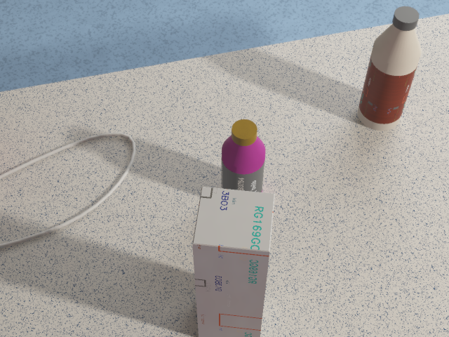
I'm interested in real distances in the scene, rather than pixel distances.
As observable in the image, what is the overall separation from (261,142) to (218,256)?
0.23m

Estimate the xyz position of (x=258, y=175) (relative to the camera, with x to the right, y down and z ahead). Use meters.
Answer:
(0.042, 0.009, 0.870)

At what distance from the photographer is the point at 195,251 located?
65.0 centimetres

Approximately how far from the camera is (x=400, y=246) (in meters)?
0.89

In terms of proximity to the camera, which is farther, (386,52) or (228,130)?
(228,130)

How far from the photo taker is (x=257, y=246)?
0.64 metres

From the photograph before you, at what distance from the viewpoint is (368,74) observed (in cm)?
94.0

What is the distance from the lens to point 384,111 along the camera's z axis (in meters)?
0.96

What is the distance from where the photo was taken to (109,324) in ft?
2.71

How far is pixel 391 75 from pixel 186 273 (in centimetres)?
36.0

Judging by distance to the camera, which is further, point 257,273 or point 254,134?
point 254,134

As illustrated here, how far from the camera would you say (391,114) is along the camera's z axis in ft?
3.17

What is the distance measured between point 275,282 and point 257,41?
1.34 m

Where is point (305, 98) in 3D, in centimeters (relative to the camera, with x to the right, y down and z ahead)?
(11.8, -10.1, 103.0)

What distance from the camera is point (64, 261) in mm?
874

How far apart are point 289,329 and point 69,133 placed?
41.2 centimetres

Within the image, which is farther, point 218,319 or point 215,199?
point 218,319
